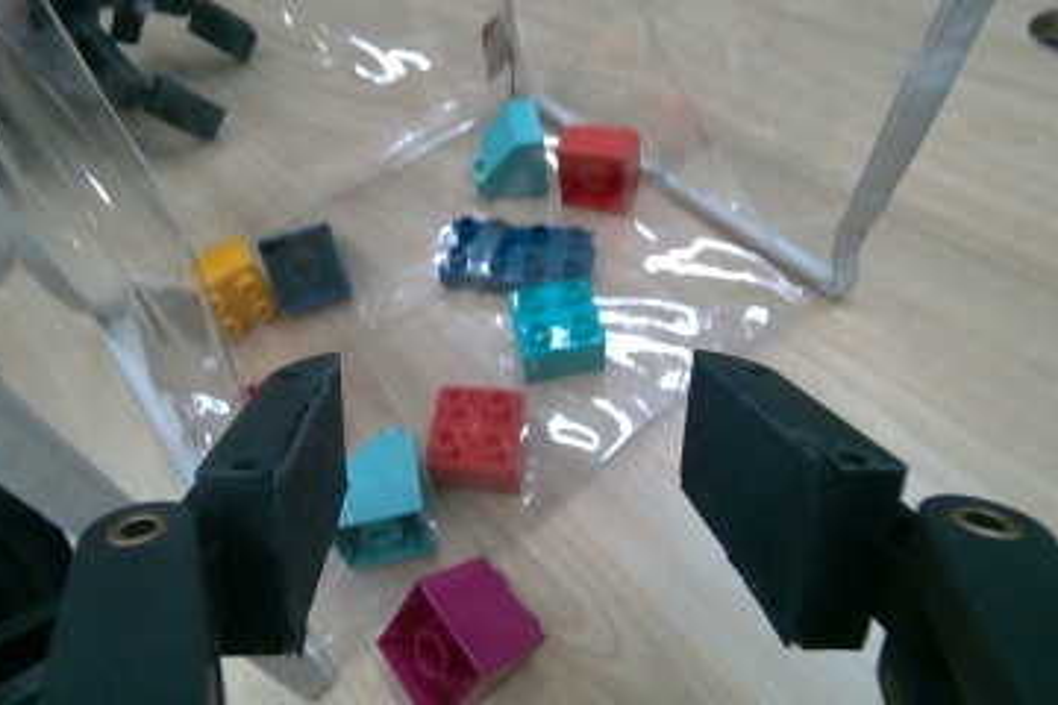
Prompt: With the camera turned upside down around its lens axis, which side of the blue brick at (559, 327) would the turquoise block at (386, 533) be on, left or right?
Response: right

Prompt: If the blue brick at (559, 327) were pushed toward the left edge of the photo, would it get horizontally farther from the turquoise block at (386, 533)?
Response: no

